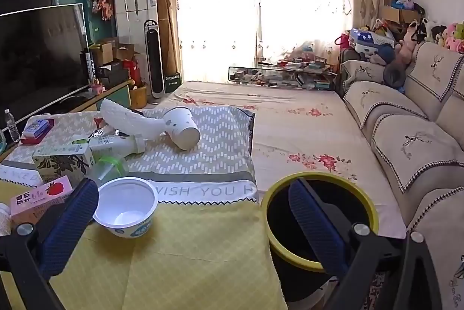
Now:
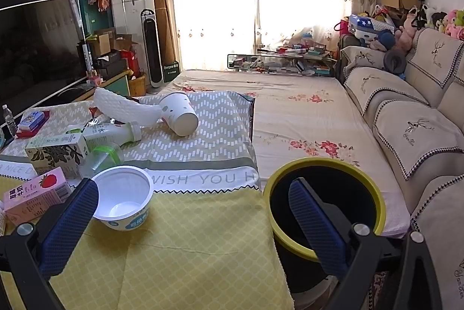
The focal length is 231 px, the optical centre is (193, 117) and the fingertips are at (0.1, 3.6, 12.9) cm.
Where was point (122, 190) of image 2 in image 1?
[128, 200]
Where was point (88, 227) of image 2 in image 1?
[92, 231]
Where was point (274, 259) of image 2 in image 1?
[270, 267]
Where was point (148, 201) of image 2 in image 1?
[152, 211]
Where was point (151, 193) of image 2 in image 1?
[155, 204]
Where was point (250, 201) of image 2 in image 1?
[248, 213]
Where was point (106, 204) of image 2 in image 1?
[111, 212]
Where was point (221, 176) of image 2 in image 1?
[221, 188]
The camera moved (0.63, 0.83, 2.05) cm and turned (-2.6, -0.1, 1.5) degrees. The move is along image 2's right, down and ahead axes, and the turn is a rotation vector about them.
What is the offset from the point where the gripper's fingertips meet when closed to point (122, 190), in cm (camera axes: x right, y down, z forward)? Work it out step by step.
Same point in image 1: (128, 200)
Lens distortion: small
With the camera's turn undone = (128, 200) rotated by (2.6, 0.1, -1.5) degrees = (131, 190)
Parallax in x = 131 - 122 = 9 px, too small to triangulate
Depth by eye ≈ 31.4 cm
Right of the camera ≈ -10.2 cm
Down from the camera ≈ 10.7 cm
From the fingertips = (right, down, depth) - fingertips = (-10.2, 10.7, 31.4) - (0.1, 3.6, 12.9) = (-10.3, 7.1, 18.5) cm
Would closing now pinch that exact spot? no
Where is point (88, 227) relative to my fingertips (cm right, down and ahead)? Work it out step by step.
Same point in image 1: (92, 231)
Lens distortion: too large to triangulate
Depth by eye ≈ 28.5 cm
Right of the camera ≈ -15.3 cm
Down from the camera ≈ 16.0 cm
From the fingertips = (right, down, depth) - fingertips = (-15.3, 16.0, 28.5) - (0.1, 3.6, 12.9) = (-15.4, 12.4, 15.6) cm
Would closing now pinch that exact spot? no
